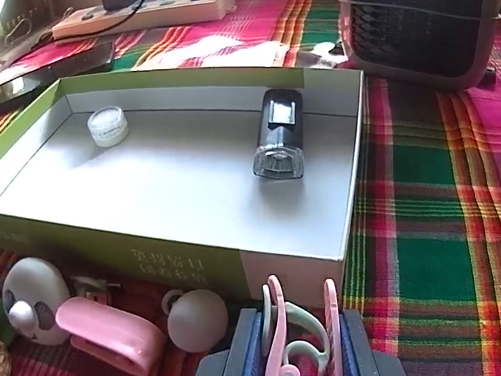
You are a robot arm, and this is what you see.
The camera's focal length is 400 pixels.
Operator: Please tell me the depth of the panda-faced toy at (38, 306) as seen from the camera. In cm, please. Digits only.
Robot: 14.9
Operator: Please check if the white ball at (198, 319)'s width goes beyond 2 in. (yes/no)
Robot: No.
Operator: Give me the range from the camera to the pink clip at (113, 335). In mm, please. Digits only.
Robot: 139
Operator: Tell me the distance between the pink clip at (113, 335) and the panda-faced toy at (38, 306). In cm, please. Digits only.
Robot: 4.5
